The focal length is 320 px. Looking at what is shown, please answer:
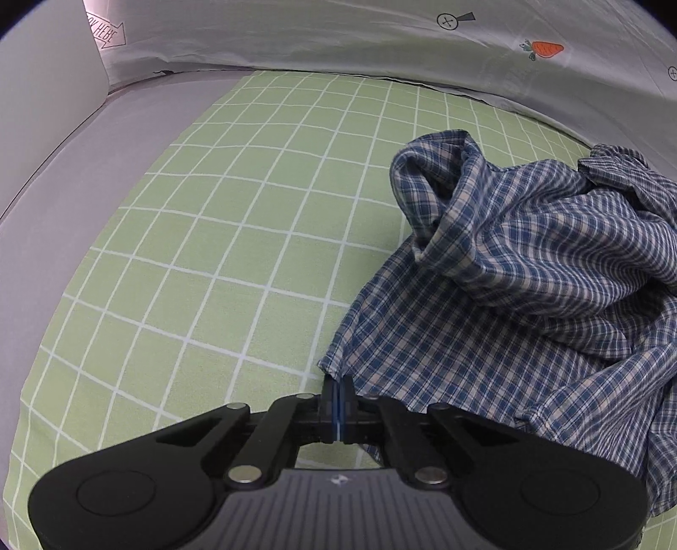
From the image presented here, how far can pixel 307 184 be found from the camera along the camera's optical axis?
24.3 cm

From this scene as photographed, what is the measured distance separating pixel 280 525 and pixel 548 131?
539 millimetres

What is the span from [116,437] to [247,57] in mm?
515

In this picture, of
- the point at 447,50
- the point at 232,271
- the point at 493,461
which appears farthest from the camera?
the point at 447,50

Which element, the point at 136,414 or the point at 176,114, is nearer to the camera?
the point at 136,414

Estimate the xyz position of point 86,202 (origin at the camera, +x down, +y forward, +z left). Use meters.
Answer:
(-0.113, 0.239, 0.261)

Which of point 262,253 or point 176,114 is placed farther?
point 176,114

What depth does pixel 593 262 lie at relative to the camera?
15.3 cm

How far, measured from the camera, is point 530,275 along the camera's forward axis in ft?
0.45

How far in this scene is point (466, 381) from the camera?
0.17 meters

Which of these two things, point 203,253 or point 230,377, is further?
point 203,253

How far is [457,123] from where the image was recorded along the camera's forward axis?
1.007 feet

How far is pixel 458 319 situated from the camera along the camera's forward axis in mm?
179

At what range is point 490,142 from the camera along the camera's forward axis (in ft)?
0.97

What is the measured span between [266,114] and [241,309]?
0.24 meters

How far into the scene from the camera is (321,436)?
0.10 metres

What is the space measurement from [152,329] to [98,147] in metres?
0.32

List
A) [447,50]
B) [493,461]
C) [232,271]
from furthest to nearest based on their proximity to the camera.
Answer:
[447,50], [232,271], [493,461]

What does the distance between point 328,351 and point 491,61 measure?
444 millimetres

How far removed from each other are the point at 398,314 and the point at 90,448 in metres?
0.22

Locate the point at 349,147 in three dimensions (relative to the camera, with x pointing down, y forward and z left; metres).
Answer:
(-0.152, 0.269, -0.012)

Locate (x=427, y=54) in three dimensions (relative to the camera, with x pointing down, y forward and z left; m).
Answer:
(-0.349, 0.313, -0.124)

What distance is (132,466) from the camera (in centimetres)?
5.5
